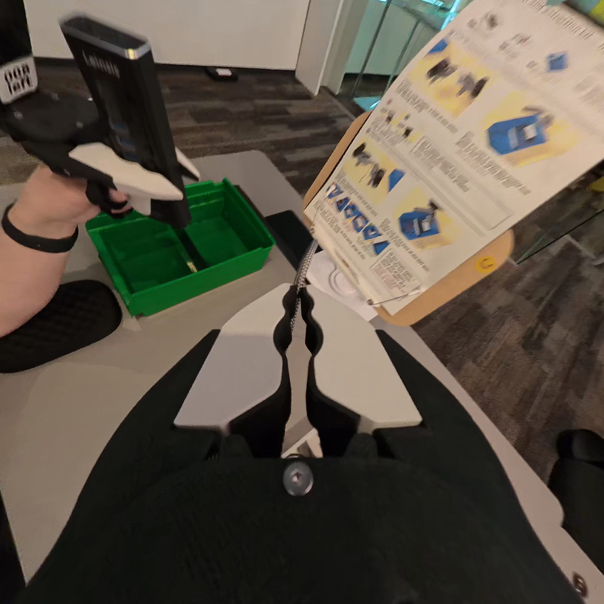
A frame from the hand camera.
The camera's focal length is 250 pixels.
Question: Estimate depth: pixel (571,505).
Options: 0.81 metres | 1.75 metres | 3.76 metres
Answer: 0.81 metres

Question: Estimate depth: pixel (0,172).
Options: 11.81 metres | 1.32 metres | 2.74 metres | 5.69 metres
Answer: 1.32 metres

Question: Estimate depth: pixel (403,20).
Options: 3.21 metres | 1.80 metres
Answer: 3.21 metres

Question: Estimate depth: pixel (91,7).
Options: 0.89 metres | 1.76 metres
Answer: 1.76 metres

Question: Estimate depth: pixel (1,400).
Options: 0.37 metres | 0.20 metres
Answer: 0.37 metres

Question: Estimate depth: pixel (570,356).
Options: 1.07 metres | 1.88 metres
Answer: 1.88 metres

Question: How far from pixel (91,7) is pixel (571,505)?
Options: 7.83 metres | 3.69 metres
Answer: 3.69 metres

Question: For this image, determine the depth of pixel (356,165).
Options: 0.98 metres | 0.46 metres
Answer: 0.46 metres

